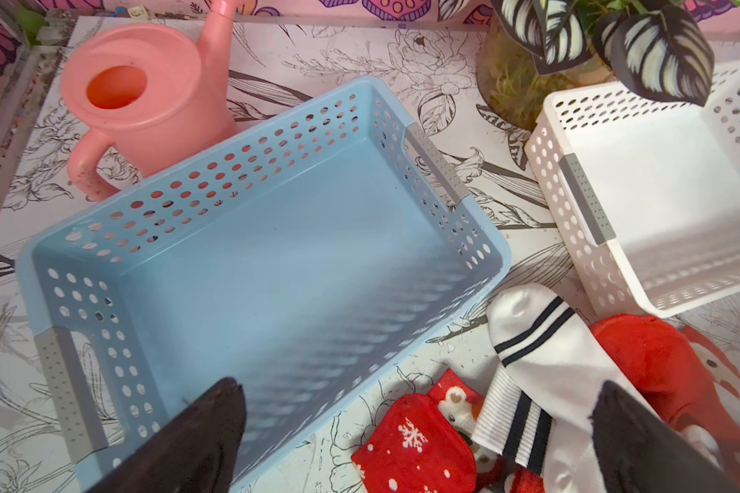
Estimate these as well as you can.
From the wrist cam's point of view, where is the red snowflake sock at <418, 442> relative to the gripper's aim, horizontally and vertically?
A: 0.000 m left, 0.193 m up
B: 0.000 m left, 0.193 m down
B
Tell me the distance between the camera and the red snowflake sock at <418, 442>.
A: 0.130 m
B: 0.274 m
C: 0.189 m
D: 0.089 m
B
